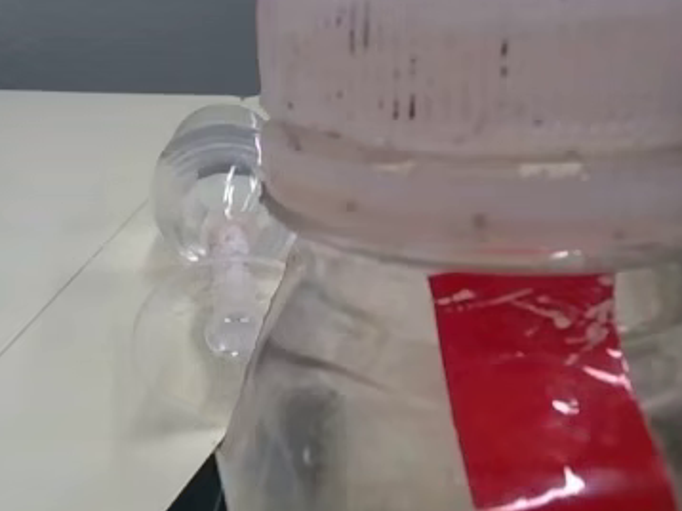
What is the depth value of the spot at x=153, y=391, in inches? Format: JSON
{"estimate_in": 11.9}

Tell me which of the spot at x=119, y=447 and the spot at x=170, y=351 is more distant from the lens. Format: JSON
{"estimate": "spot at x=170, y=351"}

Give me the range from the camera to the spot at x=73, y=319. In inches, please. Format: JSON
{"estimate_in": 13.8}

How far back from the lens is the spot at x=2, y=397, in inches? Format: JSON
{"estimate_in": 12.0}

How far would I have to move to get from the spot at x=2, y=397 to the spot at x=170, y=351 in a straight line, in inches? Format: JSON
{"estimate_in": 2.6}

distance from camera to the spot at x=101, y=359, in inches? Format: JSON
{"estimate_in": 12.7}

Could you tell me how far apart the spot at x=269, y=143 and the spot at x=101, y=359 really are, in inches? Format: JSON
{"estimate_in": 10.9}

